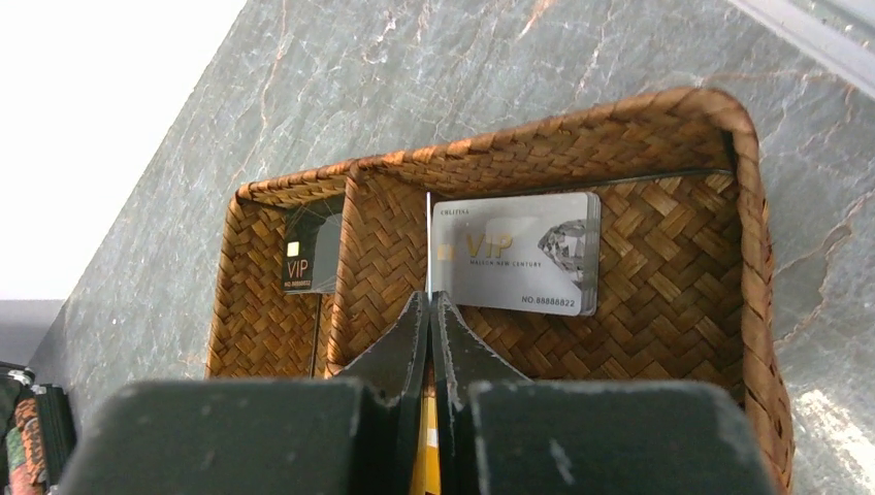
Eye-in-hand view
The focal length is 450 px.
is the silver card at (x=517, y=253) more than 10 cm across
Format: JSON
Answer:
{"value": false}
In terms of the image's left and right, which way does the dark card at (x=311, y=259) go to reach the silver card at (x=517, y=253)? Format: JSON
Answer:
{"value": "right"}
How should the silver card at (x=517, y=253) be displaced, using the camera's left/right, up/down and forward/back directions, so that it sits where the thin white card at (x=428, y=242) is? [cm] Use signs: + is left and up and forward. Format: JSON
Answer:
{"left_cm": 4.2, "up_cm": 0.5, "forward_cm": 2.6}
